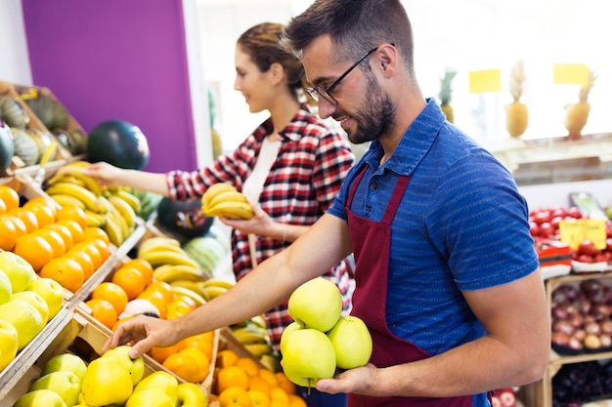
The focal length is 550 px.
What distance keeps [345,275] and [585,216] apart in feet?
6.17

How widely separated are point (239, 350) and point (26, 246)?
3.10 ft

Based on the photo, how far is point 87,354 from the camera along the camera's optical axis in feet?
5.73

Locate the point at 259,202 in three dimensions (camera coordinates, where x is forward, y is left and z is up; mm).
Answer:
(2301, 196, 4)

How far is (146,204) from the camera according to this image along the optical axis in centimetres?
324

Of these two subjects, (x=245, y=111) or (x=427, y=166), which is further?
(x=245, y=111)

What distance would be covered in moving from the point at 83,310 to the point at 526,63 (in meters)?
3.14

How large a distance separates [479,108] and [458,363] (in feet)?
10.1

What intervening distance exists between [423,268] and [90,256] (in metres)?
1.18

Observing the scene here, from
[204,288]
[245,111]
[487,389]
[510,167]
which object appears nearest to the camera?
[487,389]

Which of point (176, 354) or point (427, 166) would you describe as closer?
point (427, 166)

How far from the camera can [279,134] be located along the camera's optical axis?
7.39ft

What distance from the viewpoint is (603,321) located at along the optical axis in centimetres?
323

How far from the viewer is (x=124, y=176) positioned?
2.66 m

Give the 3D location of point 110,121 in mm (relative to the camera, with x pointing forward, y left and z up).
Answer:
(3057, 1093, 460)

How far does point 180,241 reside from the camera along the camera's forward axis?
3.37 m

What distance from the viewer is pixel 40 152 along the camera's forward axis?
8.25ft

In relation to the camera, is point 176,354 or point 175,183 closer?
point 176,354

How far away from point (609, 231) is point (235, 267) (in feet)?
7.18

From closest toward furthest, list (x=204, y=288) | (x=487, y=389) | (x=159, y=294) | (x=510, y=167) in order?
1. (x=487, y=389)
2. (x=159, y=294)
3. (x=204, y=288)
4. (x=510, y=167)

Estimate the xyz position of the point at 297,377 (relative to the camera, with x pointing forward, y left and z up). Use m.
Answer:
(1.15, 0.02, -0.37)

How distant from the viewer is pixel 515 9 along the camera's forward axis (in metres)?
3.88

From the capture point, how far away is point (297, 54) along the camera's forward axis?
144 centimetres
